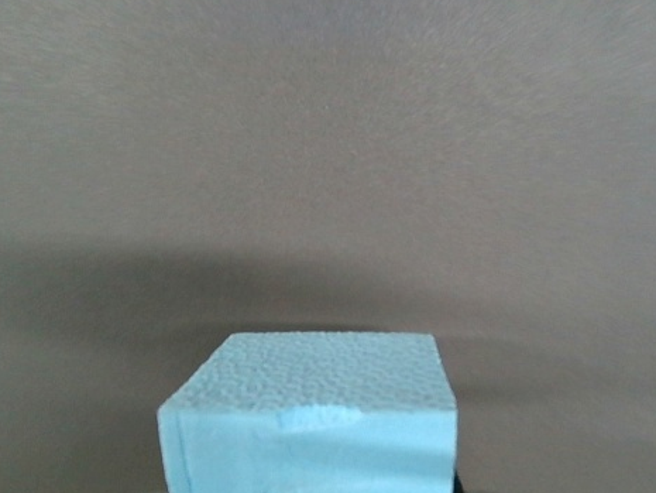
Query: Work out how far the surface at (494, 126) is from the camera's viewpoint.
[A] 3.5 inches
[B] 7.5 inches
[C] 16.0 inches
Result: [B]
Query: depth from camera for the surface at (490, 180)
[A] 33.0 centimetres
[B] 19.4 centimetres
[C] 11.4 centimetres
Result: [B]
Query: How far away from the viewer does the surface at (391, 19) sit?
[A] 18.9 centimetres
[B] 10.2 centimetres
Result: [A]
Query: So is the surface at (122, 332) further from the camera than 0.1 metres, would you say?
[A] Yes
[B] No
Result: [A]
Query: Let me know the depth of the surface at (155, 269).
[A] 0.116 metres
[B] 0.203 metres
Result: [B]
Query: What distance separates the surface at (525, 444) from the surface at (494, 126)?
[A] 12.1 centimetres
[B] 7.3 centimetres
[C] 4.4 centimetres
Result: [A]
